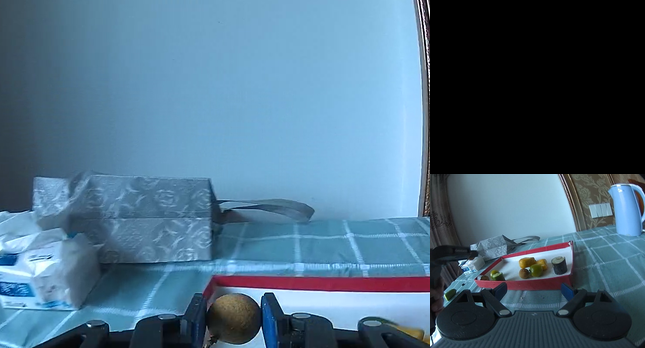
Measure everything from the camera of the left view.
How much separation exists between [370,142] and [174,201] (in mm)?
466

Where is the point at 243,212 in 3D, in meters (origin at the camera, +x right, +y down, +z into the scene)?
(0.055, 0.075, 0.627)

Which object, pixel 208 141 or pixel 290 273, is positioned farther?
pixel 208 141

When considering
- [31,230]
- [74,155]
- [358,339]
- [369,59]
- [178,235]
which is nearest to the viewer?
[358,339]

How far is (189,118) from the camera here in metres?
0.727

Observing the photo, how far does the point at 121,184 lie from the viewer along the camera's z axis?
449 mm

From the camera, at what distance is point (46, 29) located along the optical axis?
73.6 cm

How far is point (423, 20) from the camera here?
0.495 m

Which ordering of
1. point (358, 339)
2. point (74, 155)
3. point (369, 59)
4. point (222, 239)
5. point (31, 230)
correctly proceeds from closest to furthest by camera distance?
1. point (358, 339)
2. point (31, 230)
3. point (222, 239)
4. point (369, 59)
5. point (74, 155)

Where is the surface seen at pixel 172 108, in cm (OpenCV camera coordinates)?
(-9.7, -15.1, 72.8)

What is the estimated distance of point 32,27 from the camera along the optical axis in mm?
740

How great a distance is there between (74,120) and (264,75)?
1.560 feet

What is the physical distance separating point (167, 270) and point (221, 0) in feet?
1.899

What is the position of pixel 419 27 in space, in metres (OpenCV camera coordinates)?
(0.392, -0.313, 0.508)

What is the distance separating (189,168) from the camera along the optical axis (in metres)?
0.750

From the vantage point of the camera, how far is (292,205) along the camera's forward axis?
0.548m

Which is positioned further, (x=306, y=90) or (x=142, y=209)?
(x=306, y=90)

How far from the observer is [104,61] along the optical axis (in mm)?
731

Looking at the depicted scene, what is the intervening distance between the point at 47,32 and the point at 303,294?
863mm

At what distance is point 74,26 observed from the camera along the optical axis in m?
0.724

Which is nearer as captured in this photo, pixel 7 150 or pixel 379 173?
pixel 379 173

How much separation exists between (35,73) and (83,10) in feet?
0.694

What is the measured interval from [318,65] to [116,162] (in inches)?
20.33
